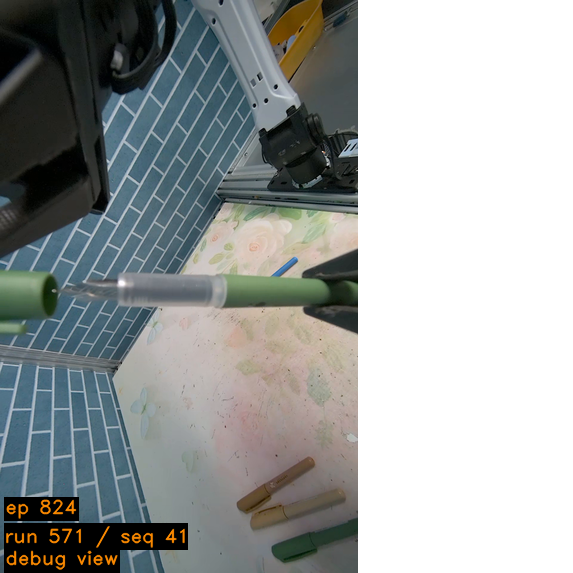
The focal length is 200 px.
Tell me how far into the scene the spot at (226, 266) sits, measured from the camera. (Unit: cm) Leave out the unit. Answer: 53.0
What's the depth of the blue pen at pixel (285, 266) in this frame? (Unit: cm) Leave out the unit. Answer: 40.5
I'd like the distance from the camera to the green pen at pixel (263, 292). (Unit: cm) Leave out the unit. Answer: 7.1
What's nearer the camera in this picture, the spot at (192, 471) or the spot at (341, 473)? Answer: spot at (341, 473)
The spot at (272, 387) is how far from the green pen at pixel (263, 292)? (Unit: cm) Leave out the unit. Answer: 33.7
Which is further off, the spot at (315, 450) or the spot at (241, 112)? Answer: spot at (241, 112)
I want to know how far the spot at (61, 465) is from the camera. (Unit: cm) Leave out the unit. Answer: 42.5
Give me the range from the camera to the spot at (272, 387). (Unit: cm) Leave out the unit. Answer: 34.8
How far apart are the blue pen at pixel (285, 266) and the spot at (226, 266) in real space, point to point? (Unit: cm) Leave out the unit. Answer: 15.6
